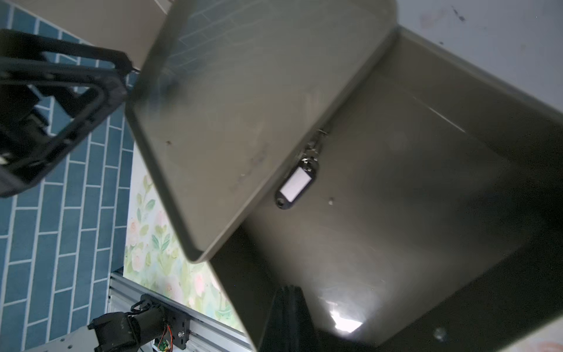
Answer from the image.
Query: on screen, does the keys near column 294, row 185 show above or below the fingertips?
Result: above
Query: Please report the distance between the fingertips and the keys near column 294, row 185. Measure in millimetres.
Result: 95 millimeters
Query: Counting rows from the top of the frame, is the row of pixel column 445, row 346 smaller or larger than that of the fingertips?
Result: larger
